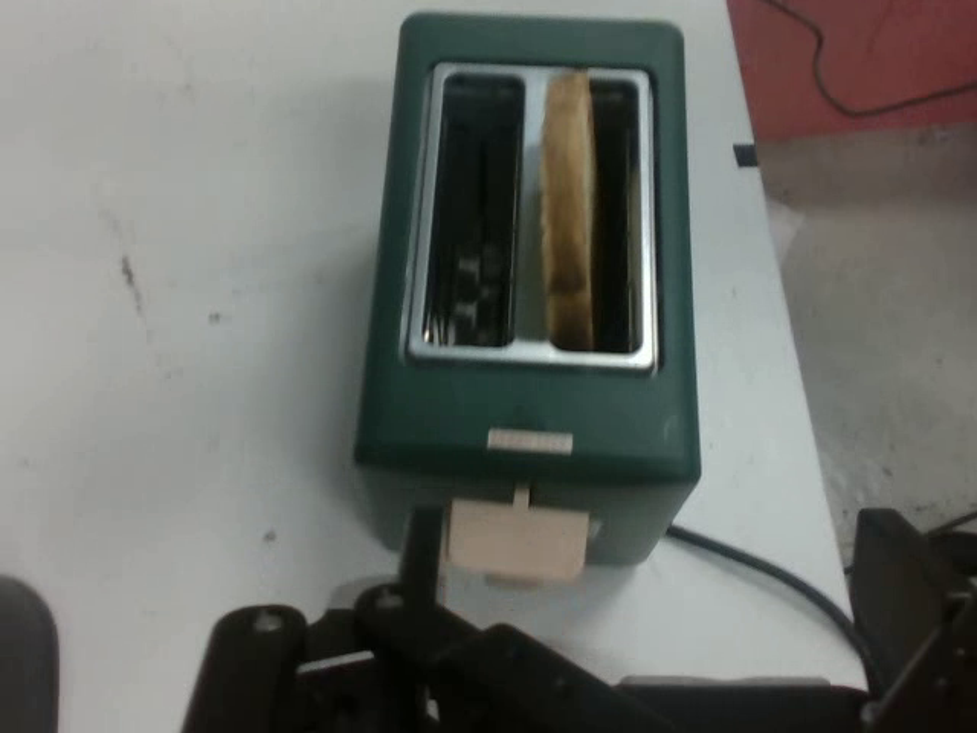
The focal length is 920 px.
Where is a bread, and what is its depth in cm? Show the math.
Position in the image: (568, 206)
Endpoints: (567, 71), (567, 350)
Size in the image = 350 - 71 = 279 px
Actual size ≈ 10.4 cm
Distance from the camera = focal length · actual size / size in the image = 920 · 10.4 / 279 = 34.3 cm
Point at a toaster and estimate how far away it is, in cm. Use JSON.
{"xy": [525, 413], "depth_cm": 33.5}
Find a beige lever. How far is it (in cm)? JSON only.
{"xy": [516, 542], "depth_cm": 33.0}
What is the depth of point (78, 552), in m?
0.47
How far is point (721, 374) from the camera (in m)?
0.52
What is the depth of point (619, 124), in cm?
40.2
